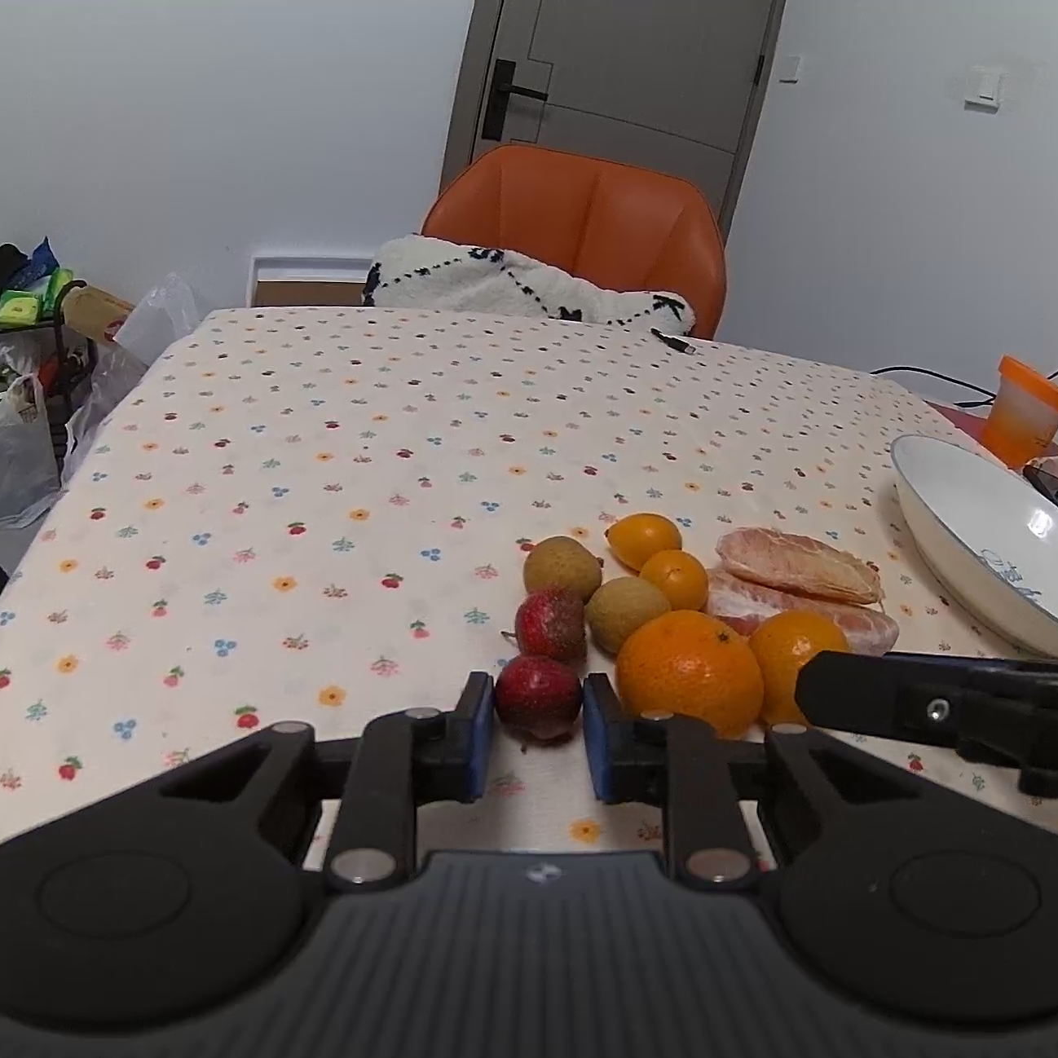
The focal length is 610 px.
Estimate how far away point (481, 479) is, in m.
0.272
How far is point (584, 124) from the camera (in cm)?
138.0
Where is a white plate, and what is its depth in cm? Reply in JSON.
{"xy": [1020, 564], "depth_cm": 31.1}
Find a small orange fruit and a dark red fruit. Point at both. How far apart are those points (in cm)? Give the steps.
Small orange fruit: pixel (636, 539), depth: about 22.8 cm
Dark red fruit: pixel (536, 693), depth: about 15.2 cm
Difference across the image: about 5.4 cm
Depth difference = 22.8 - 15.2 = 7.6 cm
Straight-line distance = sqrt(difference across the image^2 + depth difference^2) = sqrt(5.4^2 + 7.6^2) = 9.3 cm
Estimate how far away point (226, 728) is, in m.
0.146
